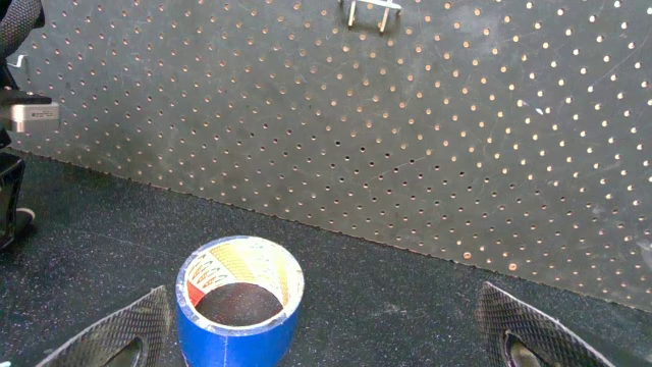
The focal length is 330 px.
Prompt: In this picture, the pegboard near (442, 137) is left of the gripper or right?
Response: right

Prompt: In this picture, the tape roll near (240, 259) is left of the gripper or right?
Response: left

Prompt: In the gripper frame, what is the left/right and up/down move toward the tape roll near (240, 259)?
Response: left 7.1 cm, then down 10.8 cm

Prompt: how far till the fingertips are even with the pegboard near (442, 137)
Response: 23.1 cm

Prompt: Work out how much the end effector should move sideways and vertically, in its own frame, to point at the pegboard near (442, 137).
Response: right 10.8 cm, then down 3.5 cm

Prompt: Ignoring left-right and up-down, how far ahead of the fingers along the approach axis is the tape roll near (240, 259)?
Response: 13.8 cm

